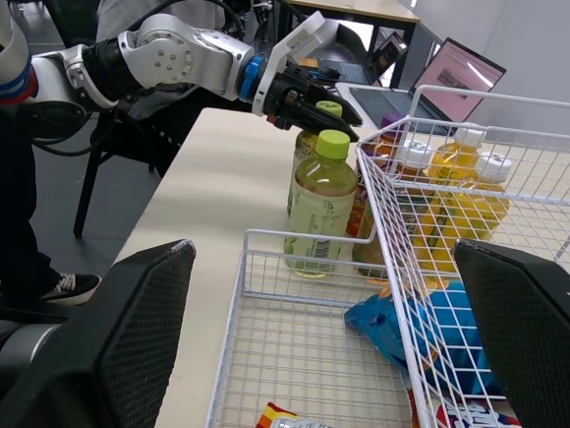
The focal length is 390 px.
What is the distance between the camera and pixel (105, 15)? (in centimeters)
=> ~91.3 centimeters
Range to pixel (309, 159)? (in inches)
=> ~14.4 inches
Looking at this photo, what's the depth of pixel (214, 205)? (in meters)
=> ~0.491 meters
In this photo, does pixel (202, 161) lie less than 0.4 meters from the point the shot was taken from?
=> no
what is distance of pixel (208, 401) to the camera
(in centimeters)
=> ~29.2 centimeters
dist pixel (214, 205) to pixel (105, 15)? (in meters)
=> ~0.705 meters
